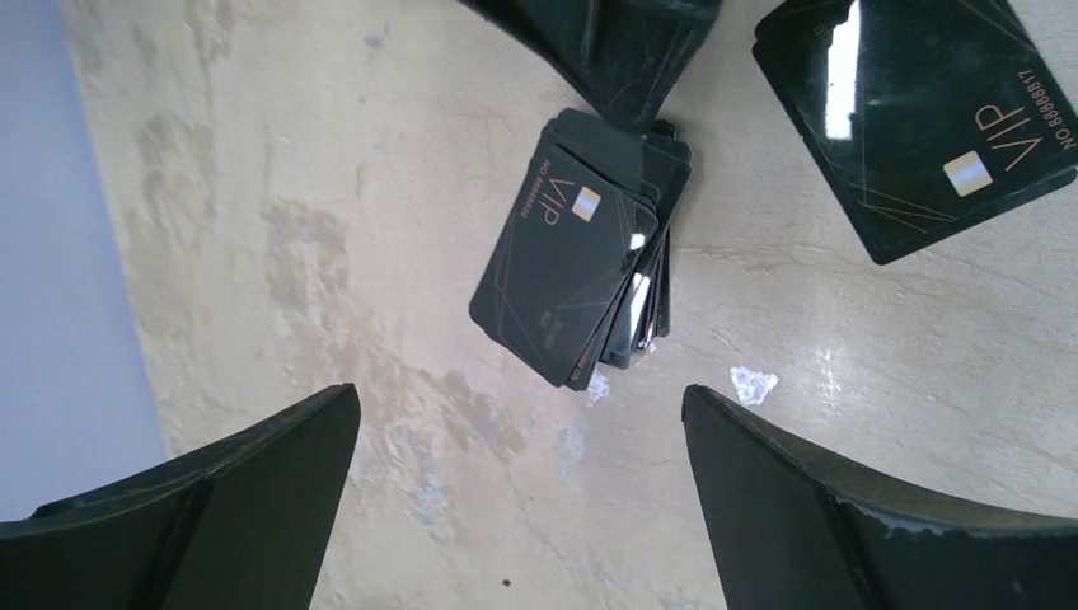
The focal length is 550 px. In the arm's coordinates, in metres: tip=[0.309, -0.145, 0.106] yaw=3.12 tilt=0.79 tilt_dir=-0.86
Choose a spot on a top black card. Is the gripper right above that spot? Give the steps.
Top black card: pixel (929, 108)
Where the gripper would land: (642, 322)
Error right in the picture ≈ 0.081 m
Error up in the picture ≈ 0.079 m
Picture right, in the arm's axes = (cos(yaw), sin(yaw)) = (cos(3.12), sin(3.12)) = (-1.000, 0.022)
Picture up, in the arm's axes = (-sin(yaw), cos(yaw)) = (-0.022, -1.000)
Move = error right × picture right + error up × picture up = 0.081 × (-1.000, 0.022) + 0.079 × (-0.022, -1.000) = (-0.083, -0.077) m
New position = tip + move = (0.309, -0.145) + (-0.083, -0.077) = (0.226, -0.222) m
Length of the move = √((-0.083)² + (-0.077)²) = 0.113 m
Lined up (within 0.02 m)? 0.113 ≥ 0.02, so no
